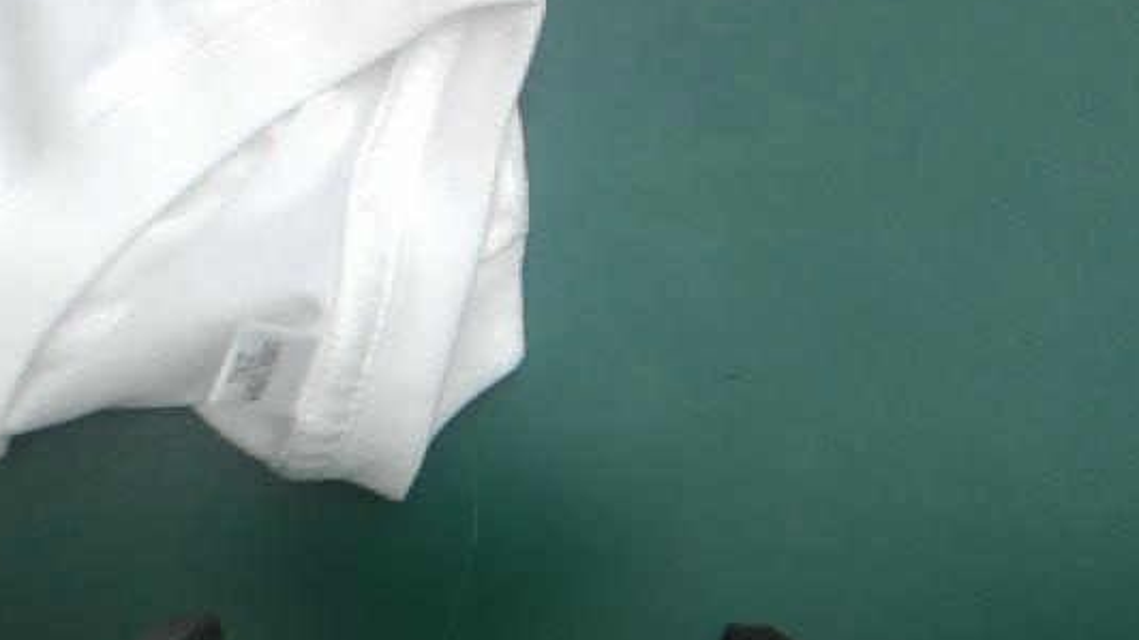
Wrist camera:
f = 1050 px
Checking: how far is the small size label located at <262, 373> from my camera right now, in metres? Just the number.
0.177
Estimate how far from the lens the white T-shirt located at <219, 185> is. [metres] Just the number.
0.205
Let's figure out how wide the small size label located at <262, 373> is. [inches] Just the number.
0.6
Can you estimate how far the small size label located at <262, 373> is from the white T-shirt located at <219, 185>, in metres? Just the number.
0.049
